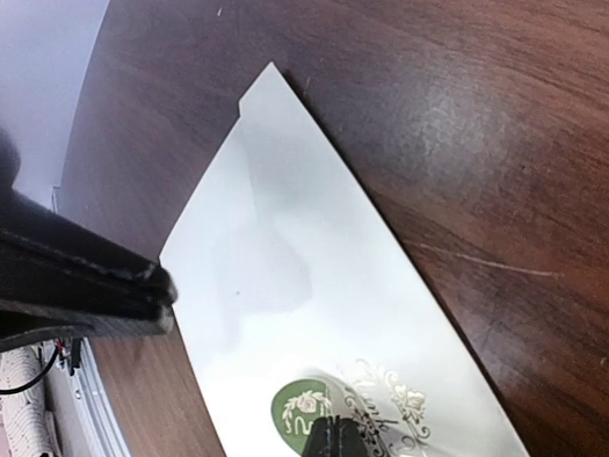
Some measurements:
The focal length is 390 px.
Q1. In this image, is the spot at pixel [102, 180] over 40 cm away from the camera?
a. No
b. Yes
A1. a

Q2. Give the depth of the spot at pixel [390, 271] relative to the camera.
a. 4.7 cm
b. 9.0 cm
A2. b

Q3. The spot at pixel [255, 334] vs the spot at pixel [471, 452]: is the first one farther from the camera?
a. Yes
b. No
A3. a

